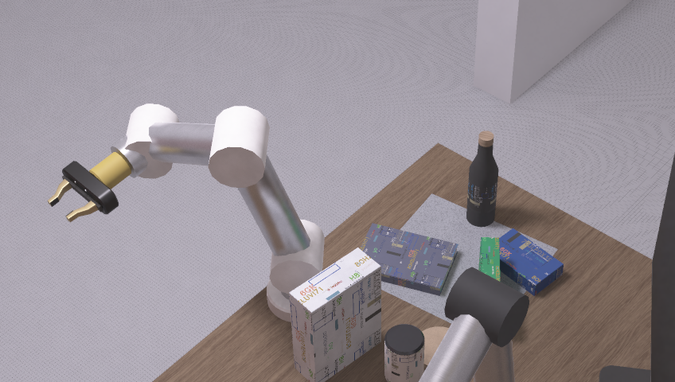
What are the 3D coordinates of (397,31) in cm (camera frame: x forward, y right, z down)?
(434.9, 19.7, -52.3)

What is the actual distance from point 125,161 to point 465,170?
781 mm

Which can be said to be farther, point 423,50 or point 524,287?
point 423,50

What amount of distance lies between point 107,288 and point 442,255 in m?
1.212

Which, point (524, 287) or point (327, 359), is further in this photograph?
point (524, 287)

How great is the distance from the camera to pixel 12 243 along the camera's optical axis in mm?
3701

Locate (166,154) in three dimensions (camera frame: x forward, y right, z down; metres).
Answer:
(2.499, -0.322, -0.068)

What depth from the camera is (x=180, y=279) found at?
3.589 metres

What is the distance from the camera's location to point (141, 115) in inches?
101.60

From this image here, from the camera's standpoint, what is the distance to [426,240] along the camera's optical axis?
273.4cm

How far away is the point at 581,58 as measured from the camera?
422.5cm

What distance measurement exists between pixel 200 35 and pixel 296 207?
0.874 m

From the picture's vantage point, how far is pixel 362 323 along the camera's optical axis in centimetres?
248.9

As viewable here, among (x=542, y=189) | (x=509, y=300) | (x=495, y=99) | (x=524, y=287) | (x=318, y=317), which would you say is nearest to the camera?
(x=509, y=300)

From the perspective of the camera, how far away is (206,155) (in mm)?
2396

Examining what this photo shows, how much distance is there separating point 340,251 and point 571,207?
1197mm

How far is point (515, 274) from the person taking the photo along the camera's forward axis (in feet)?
8.737

